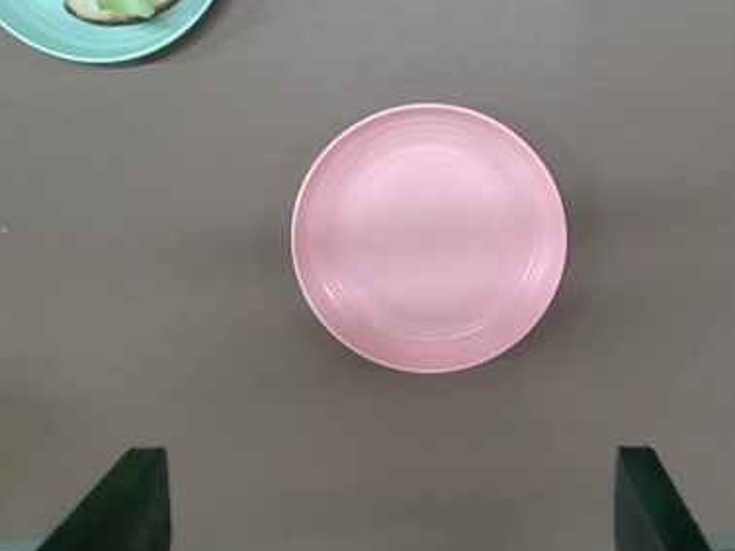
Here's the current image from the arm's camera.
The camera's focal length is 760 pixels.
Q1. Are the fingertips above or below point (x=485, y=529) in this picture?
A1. above

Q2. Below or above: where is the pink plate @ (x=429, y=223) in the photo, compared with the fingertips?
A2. above

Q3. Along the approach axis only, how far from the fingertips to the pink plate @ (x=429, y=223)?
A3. about 40.2 centimeters

